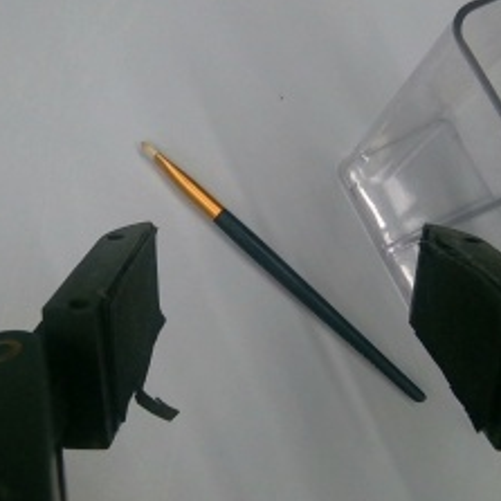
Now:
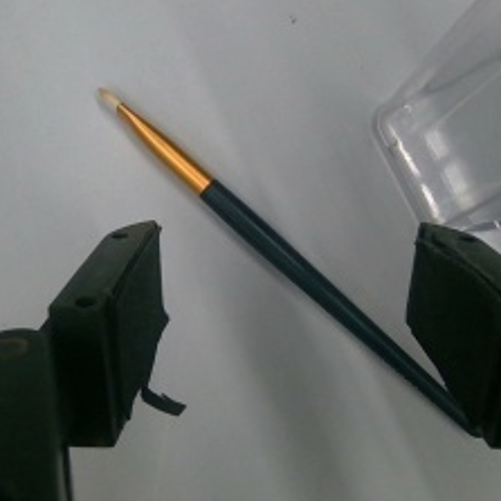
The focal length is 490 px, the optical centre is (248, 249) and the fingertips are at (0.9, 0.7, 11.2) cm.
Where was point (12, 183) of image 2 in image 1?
[73, 210]
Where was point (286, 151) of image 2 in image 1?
[277, 190]
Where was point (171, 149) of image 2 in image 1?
[194, 186]
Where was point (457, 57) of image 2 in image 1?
[398, 124]
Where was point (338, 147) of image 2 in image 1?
[313, 188]
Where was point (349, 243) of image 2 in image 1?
[325, 263]
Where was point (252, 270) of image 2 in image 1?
[253, 280]
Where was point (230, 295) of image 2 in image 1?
[236, 299]
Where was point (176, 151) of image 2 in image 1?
[197, 188]
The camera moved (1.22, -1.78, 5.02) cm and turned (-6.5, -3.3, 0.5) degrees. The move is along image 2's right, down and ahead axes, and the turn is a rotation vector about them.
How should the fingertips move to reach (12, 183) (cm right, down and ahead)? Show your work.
Same point in image 1: (73, 210)
Lens distortion: small
Corrected for the turn = (73, 210) rotated by (6.5, 3.3, -0.5) degrees = (101, 156)
Disparity in x = 101 - 12 = 89 px
Pixels from centre = 101 - 248 = -147 px
Depth = (focal length × move right - pixels from centre × move ahead) / disparity = (490 × 1.22 - (-147) × 5.02) / 89 = (597.8 - (-737.94)) / 89 = 1335.74 / 89 = 15.0 cm
Right of the camera = (x - centre x) × depth / focal length = (12 - 248) × 15.0 / 490 = -7.2 cm
Down from the camera = (y - centre y) × depth / focal length = (183 - 249) × 15.0 / 490 = -2.0 cm
From the fingertips = (right, down, depth) - fingertips = (-7.2, -2.0, 15.0) - (0.9, 0.7, 11.2) = (-8.1, -2.7, 3.8) cm
Between the fingers? no
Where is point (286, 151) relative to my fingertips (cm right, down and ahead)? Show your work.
Same point in image 1: (277, 190)
Lens distortion: small
Corrected for the turn = (277, 190) rotated by (6.5, 3.3, -0.5) degrees = (306, 132)
Disparity in x = 306 - 286 = 20 px
Pixels from centre = 306 - 248 = 58 px
Depth = (focal length × move right - pixels from centre × move ahead) / disparity = (490 × 1.22 - 58 × 5.02) / 20 = (597.8 - 291.16) / 20 = 306.64 / 20 = 15.3 cm
Right of the camera = (x - centre x) × depth / focal length = (286 - 248) × 15.3 / 490 = 1.2 cm
Down from the camera = (y - centre y) × depth / focal length = (151 - 249) × 15.3 / 490 = -3.1 cm
From the fingertips = (right, down, depth) - fingertips = (1.2, -3.1, 15.3) - (0.9, 0.7, 11.2) = (0.3, -3.8, 4.1) cm
Between the fingers? no
